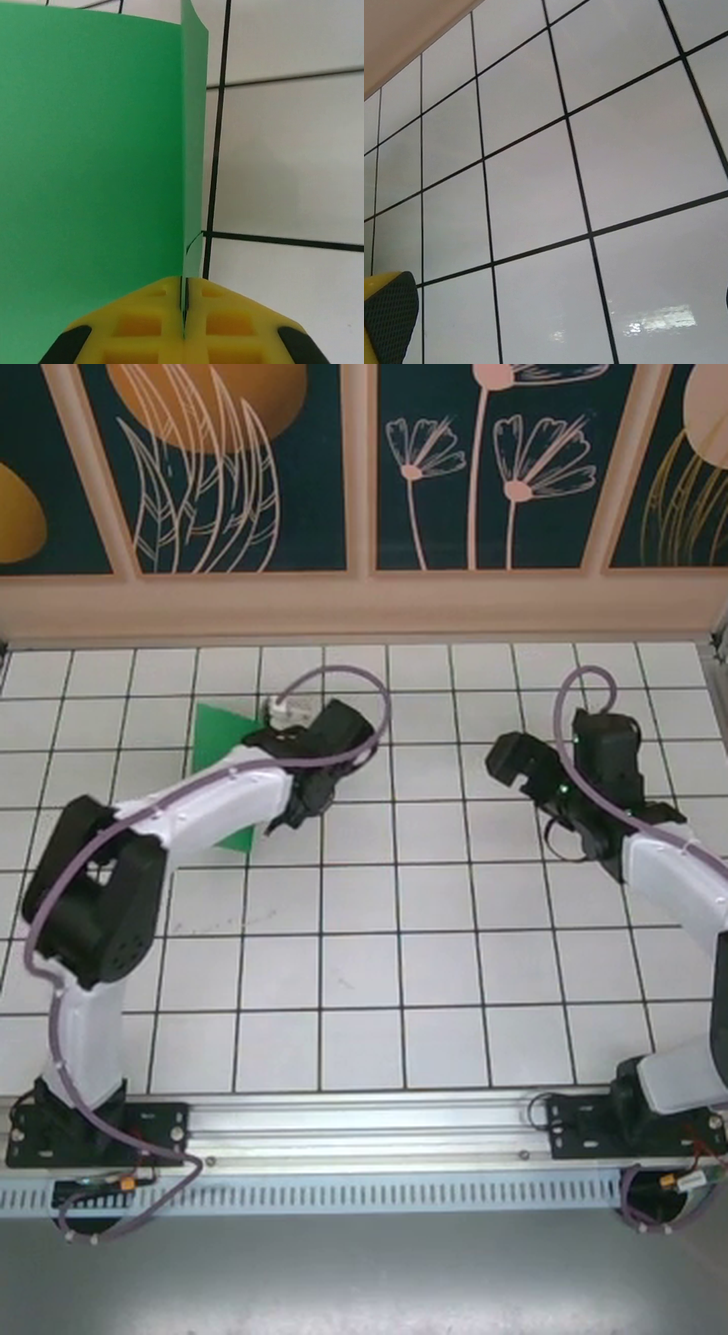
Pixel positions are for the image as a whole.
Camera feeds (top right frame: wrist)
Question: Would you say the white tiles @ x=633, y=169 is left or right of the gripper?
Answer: Right

